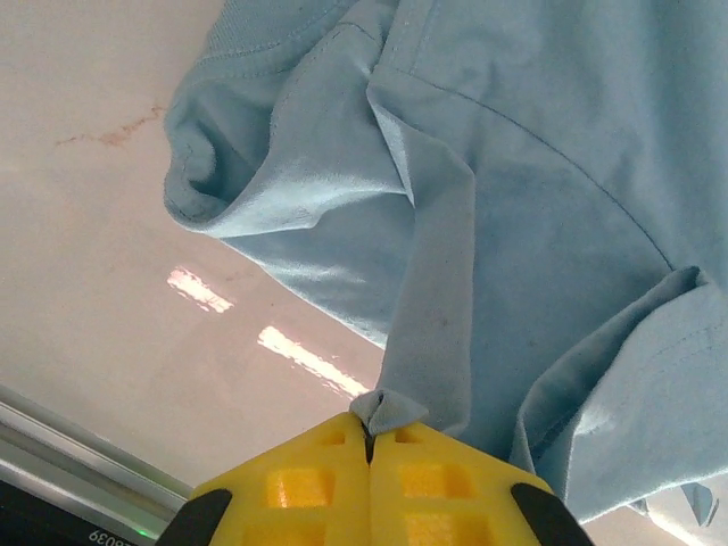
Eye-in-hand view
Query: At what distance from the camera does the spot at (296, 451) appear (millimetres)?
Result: 75
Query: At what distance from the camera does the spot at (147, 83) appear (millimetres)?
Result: 163
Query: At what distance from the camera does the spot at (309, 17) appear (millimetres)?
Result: 148
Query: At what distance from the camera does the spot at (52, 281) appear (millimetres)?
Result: 180
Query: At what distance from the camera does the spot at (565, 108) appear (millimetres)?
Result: 156
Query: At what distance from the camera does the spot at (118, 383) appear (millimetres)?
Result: 193
